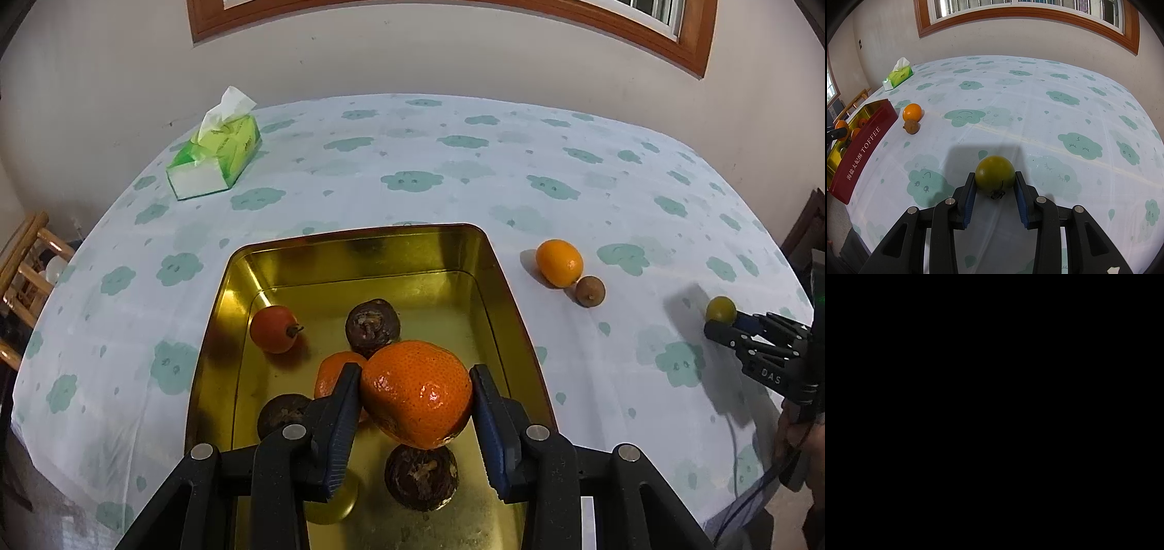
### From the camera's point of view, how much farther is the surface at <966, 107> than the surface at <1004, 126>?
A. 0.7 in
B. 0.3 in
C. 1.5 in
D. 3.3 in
C.

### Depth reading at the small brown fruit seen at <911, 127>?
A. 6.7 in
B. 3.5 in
A.

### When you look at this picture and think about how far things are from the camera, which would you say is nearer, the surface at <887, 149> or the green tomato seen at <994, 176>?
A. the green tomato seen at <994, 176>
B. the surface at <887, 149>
A.

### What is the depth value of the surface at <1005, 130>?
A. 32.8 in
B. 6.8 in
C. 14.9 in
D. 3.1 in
B.

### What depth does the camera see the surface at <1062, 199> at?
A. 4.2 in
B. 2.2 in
A.

